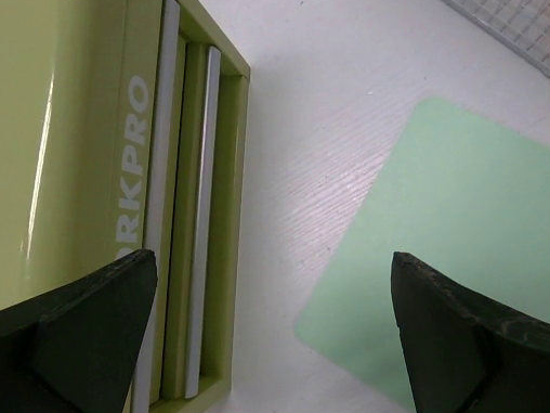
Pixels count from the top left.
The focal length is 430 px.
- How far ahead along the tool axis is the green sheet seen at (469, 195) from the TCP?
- Approximately 13.1 cm
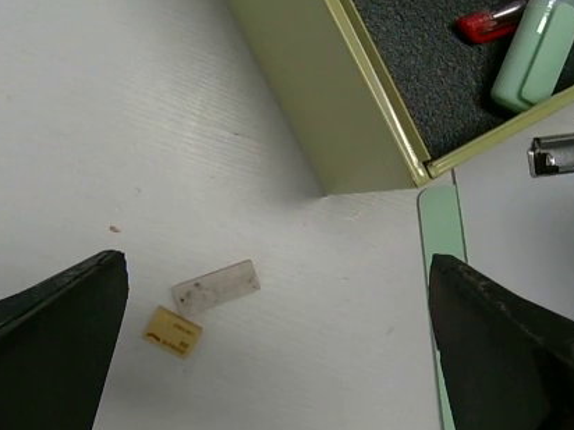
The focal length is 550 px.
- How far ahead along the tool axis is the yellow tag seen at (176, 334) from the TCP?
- Approximately 7.5 cm
